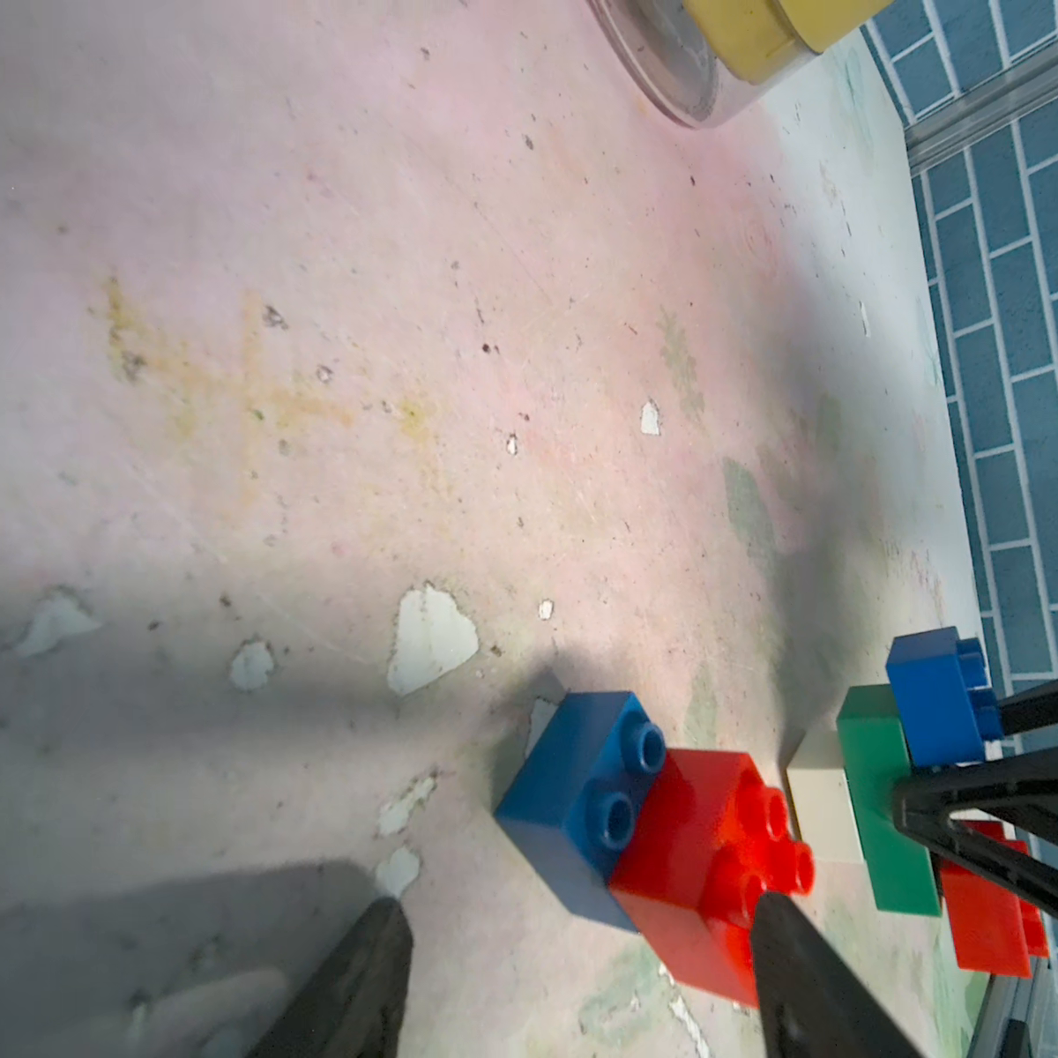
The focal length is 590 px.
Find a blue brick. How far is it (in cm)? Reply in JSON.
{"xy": [571, 802], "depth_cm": 10.6}
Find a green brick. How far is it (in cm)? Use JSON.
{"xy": [871, 729], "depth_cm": 19.2}
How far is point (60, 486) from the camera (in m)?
0.074
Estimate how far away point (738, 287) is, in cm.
23.5
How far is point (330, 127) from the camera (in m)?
0.108
